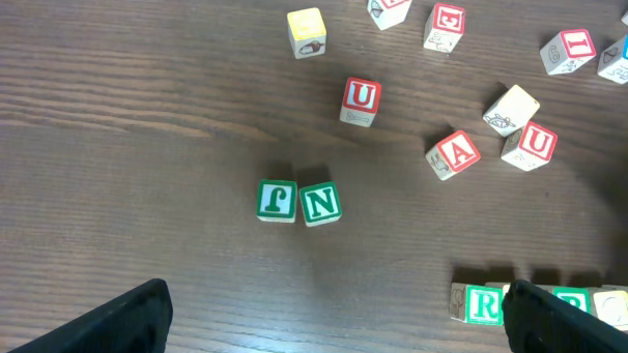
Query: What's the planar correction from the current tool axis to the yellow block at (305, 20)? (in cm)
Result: left by 2.6 centimetres, up by 6.9 centimetres
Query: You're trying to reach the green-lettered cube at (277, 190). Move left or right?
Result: left
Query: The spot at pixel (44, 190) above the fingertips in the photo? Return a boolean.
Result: true
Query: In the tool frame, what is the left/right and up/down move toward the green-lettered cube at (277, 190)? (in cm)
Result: left by 4.4 centimetres, down by 5.3 centimetres
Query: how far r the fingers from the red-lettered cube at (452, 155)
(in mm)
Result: ~222 millimetres
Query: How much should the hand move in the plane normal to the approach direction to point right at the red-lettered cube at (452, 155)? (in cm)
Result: right by 10.1 centimetres, down by 3.4 centimetres
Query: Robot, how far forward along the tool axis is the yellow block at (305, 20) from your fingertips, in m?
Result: ~0.266 metres
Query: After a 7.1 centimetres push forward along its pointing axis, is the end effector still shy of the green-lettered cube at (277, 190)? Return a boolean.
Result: true
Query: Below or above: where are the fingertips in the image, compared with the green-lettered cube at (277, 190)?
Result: below
